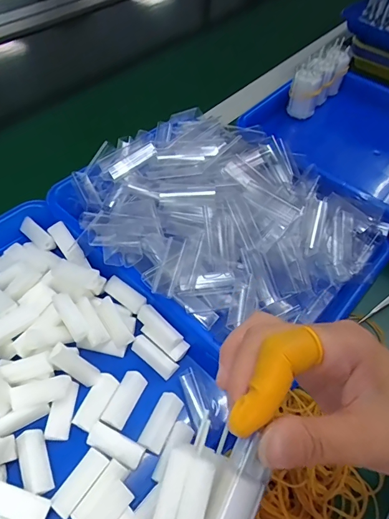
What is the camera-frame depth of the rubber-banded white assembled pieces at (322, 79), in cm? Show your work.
Opposite edges: (286, 110), (349, 54)
Actual span across the line of sight ≈ 12.4 cm
Span in the image = √((349 - 286)² + (110 - 54)²) = 84 px
Focal length ≈ 380 px
Depth = focal length · actual span / span in the image = 380 · 12.4 / 84 = 56.1 cm
